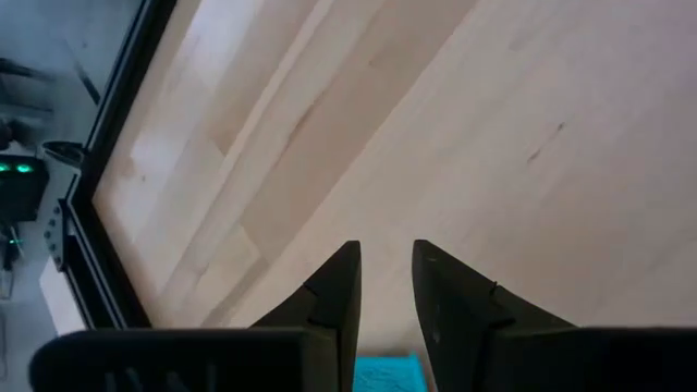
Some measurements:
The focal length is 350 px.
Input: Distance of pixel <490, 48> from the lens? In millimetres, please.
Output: 176mm.
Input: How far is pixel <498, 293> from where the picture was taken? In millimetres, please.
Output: 70mm.
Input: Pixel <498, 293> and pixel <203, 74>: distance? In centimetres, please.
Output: 30.1cm.
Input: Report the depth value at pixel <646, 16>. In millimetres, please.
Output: 144mm.
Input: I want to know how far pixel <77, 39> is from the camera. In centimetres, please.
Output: 241.6cm.
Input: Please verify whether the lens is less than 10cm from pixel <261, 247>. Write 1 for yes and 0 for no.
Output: 0
